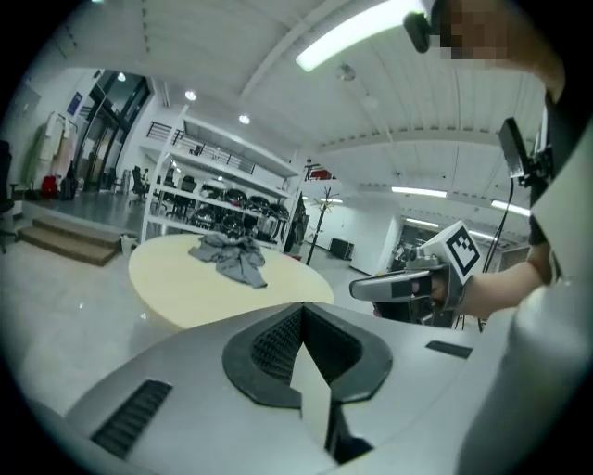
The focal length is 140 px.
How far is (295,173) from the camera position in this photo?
7.092ft

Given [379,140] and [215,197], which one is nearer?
[215,197]

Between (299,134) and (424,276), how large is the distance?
10.411 feet

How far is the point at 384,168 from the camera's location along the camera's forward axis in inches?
107.10

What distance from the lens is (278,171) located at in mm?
2288

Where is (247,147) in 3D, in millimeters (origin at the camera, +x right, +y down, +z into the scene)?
(-670, -1170, 1587)

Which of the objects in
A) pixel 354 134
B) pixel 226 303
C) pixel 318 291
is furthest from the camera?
pixel 354 134

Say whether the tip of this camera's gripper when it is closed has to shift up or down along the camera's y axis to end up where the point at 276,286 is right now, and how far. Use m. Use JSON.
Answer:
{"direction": "down", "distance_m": 0.156}

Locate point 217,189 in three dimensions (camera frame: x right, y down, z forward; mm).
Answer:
(-1025, -588, 1560)

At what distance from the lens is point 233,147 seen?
167.2 cm

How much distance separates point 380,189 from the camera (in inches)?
142.69

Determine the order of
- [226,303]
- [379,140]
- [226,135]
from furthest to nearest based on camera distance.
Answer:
[379,140] → [226,135] → [226,303]

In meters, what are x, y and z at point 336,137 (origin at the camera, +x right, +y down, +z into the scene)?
(0.725, -1.911, 2.330)

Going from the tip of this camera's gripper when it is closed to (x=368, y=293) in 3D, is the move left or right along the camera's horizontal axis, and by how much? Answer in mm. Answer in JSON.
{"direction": "right", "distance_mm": 80}

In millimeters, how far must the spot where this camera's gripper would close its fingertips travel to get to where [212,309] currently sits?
333

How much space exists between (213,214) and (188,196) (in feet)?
1.461

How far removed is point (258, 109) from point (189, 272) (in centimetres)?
280.9

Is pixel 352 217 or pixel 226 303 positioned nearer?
pixel 226 303

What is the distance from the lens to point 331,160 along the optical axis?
3156 mm

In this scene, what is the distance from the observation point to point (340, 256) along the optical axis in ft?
16.540

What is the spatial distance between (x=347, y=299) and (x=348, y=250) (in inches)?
114.46

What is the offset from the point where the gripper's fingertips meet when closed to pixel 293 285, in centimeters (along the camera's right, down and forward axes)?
(-3.5, 17.2, 51.6)

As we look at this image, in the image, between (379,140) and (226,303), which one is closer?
(226,303)

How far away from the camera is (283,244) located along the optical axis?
2339 mm

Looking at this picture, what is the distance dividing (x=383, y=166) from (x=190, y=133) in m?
3.602

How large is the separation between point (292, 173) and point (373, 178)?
2472 mm

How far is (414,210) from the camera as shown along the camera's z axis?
4223 mm
